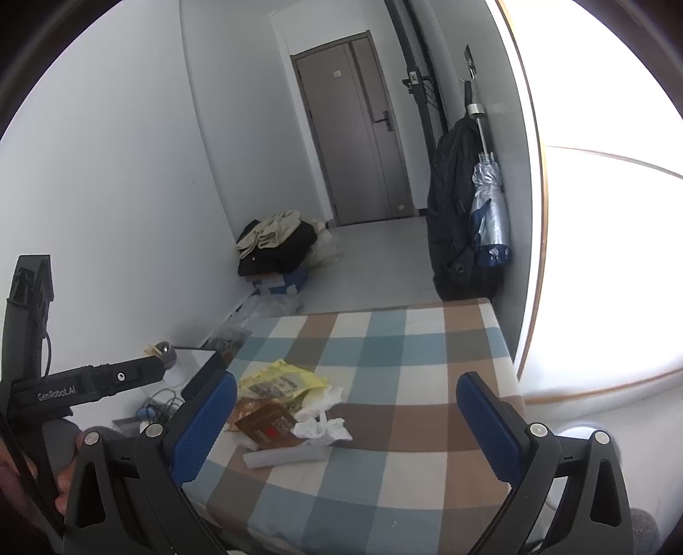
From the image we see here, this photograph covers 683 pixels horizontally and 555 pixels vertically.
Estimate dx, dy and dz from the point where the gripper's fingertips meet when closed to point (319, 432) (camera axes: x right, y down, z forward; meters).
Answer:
(-0.029, 0.100, 0.112)

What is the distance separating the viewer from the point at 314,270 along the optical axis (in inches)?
73.07

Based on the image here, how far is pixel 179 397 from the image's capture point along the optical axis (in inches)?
31.37

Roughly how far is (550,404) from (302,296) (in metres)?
1.364

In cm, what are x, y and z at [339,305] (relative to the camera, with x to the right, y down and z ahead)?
(-4.2, 4.0, 139.1)

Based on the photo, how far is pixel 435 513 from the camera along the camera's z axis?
0.171 metres

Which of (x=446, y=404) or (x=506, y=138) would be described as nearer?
(x=446, y=404)

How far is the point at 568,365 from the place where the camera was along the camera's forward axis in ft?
1.362

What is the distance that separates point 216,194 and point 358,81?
180.2 cm

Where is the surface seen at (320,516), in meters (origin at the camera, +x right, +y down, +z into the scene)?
(-0.026, 0.216, 0.194)

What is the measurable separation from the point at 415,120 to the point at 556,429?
2.475 metres

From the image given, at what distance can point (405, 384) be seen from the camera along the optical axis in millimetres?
322

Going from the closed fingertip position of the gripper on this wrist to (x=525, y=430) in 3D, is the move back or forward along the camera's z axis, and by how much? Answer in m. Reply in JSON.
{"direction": "back", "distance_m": 0.067}

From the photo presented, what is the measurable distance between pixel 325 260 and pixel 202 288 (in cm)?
89.6

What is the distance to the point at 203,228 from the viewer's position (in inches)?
48.58

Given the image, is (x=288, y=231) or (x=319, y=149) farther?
(x=319, y=149)

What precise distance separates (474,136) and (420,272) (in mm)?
1092

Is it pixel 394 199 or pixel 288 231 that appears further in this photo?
pixel 394 199

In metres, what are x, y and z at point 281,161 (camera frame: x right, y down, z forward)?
(-0.553, -1.140, 1.953)

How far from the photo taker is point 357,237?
2313 millimetres

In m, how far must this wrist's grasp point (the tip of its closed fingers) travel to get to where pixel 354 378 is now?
0.236

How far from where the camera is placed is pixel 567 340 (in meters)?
0.388

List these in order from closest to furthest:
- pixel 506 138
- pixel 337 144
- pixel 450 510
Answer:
pixel 450 510 → pixel 506 138 → pixel 337 144

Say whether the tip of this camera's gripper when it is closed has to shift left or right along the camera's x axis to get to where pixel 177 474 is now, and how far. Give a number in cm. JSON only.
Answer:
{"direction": "left", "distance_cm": 5.2}

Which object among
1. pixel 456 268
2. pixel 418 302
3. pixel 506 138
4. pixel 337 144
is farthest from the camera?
pixel 337 144

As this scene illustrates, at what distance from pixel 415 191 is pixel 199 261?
203.3cm

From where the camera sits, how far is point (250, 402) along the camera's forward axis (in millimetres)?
301
